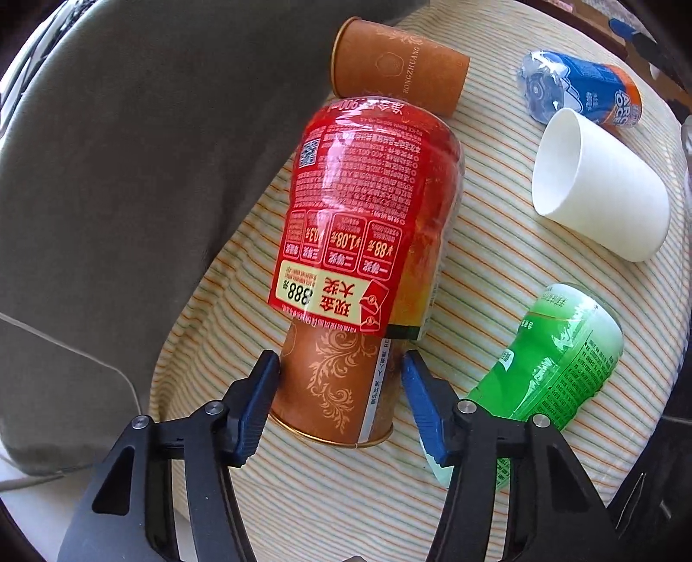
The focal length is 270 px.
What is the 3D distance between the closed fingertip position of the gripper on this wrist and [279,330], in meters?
0.062

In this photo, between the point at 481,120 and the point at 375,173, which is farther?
the point at 481,120

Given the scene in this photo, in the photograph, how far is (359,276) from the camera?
9.1 centimetres

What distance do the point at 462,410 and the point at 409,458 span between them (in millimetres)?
109

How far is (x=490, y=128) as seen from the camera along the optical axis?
152mm

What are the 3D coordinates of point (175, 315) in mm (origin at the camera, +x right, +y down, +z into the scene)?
(-140, 24, 193)

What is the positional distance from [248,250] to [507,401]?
190mm

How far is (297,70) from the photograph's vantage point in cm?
17.2

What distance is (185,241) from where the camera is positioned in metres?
0.181

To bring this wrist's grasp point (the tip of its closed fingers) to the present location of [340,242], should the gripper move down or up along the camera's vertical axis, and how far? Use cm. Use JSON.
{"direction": "up", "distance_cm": 5.0}

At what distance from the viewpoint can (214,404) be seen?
73mm

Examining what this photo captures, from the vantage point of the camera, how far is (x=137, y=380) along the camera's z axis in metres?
0.187

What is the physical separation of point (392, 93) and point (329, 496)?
0.291 m

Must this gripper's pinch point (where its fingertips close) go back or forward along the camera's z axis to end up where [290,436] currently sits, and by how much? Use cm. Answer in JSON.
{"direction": "forward", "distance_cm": 3.8}

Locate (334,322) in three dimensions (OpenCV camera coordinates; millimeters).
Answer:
(-2, 12, 92)

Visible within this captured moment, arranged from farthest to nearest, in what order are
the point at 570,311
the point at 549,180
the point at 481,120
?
the point at 481,120
the point at 549,180
the point at 570,311

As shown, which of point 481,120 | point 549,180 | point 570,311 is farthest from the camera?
point 481,120

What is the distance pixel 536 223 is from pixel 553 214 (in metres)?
0.032

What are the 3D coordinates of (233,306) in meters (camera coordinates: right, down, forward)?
(-0.080, 0.014, 0.187)

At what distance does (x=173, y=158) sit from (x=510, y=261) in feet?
0.759

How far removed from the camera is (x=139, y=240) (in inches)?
5.70

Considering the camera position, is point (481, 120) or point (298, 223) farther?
point (481, 120)

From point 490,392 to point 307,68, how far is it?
27.6cm

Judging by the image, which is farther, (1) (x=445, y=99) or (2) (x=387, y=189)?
(1) (x=445, y=99)

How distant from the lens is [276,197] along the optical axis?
0.191m

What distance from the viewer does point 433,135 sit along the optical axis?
0.089 meters

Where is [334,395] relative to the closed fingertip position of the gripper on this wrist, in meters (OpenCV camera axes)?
(-0.002, 0.006, -0.035)
